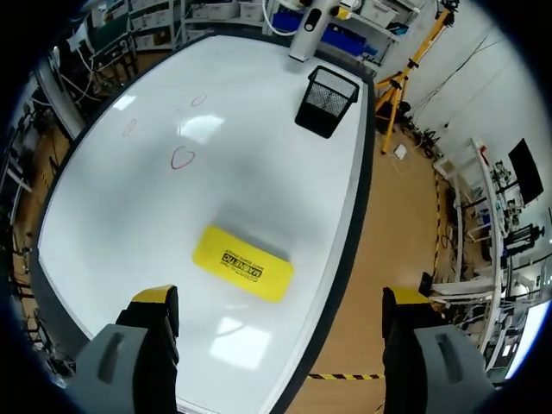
Compute the depth of the surface at (144, 240) in camera coordinates. (in mm) Roughly 191 millimeters.
How much further away from here is the surface at (427, 282) than the surface at (339, 217) in mm? Roughly 870 millimeters.
How much farther from the camera is the surface at (410, 247) than the surface at (161, 260) in mm? Roughly 1020 millimeters.
What depth does the camera see the surface at (282, 316) at in mm? Roughly 199 millimeters.
The surface at (250, 146) — depth in mm? Roughly 264 millimeters.
